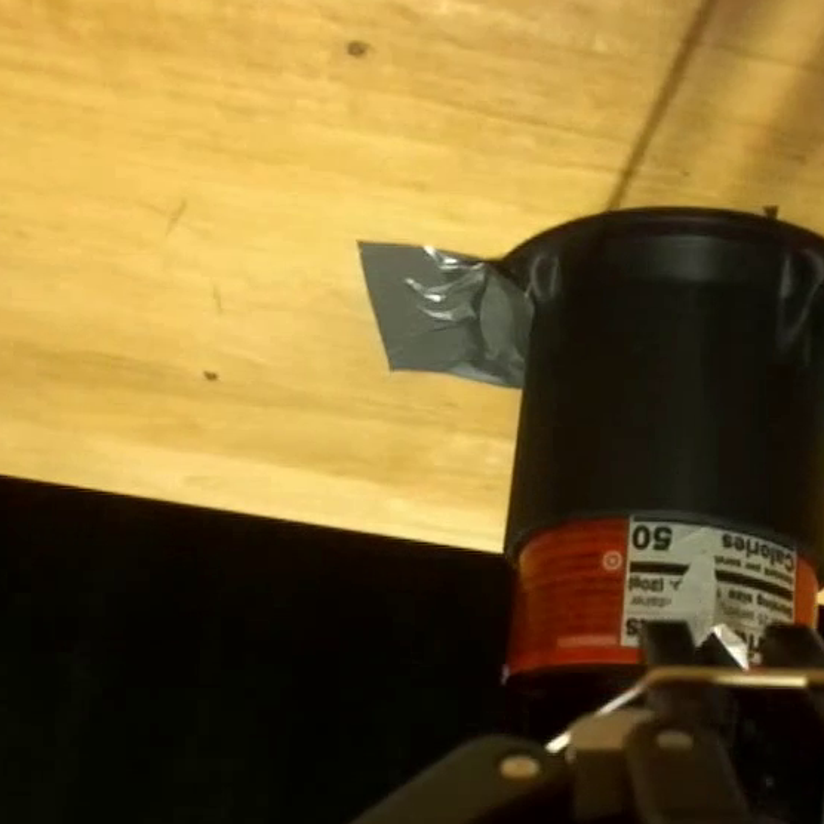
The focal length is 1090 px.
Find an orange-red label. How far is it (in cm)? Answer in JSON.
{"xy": [611, 572], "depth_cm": 23.5}
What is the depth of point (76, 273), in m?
0.297
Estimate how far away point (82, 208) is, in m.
0.266
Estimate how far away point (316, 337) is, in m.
0.321
